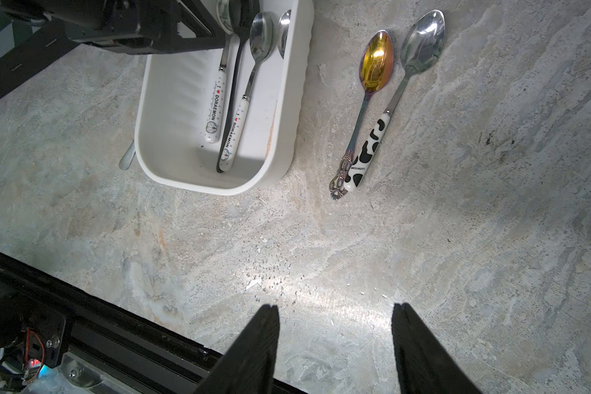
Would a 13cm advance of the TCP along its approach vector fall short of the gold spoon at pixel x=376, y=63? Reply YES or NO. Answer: YES.
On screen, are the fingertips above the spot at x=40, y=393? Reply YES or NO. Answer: YES.
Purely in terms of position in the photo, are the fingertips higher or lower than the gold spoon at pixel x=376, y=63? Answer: Lower.
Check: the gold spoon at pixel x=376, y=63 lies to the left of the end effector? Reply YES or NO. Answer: NO.
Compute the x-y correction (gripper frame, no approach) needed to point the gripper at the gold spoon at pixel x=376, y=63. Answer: 4.6cm to the right and 8.4cm up.
